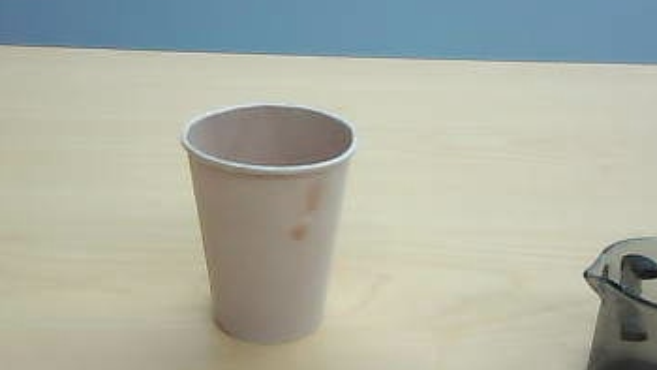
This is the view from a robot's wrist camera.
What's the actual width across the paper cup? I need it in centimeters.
6.1cm.
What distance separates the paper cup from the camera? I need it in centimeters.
34.2cm.
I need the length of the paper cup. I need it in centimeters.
11.0cm.
